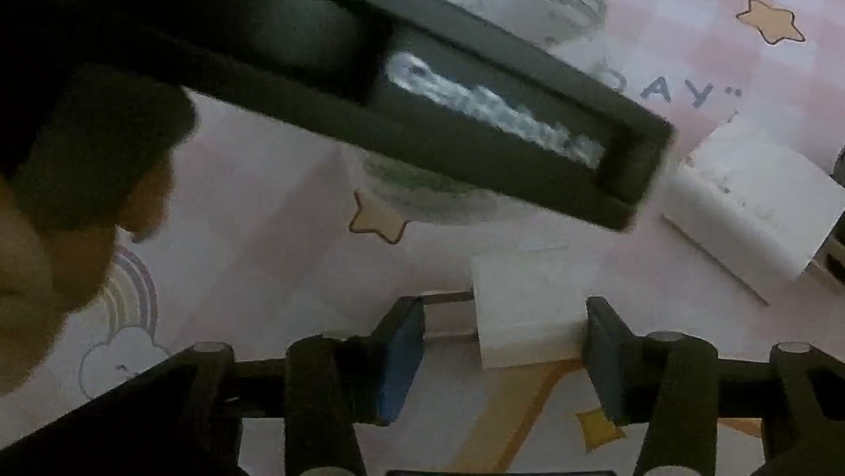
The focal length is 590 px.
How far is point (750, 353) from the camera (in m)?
0.160
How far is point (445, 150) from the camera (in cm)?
6.5
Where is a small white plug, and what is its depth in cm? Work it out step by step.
Location: (527, 309)
Endpoints: (532, 252), (540, 363)
Size in the image = sqrt((540 - 532)^2 + (363 - 252)^2) = 111 px
Real size: about 2.7 cm
Depth = focal length * real size / size in the image = 590 * 2.7 / 111 = 14.4 cm
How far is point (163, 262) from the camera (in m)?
0.179
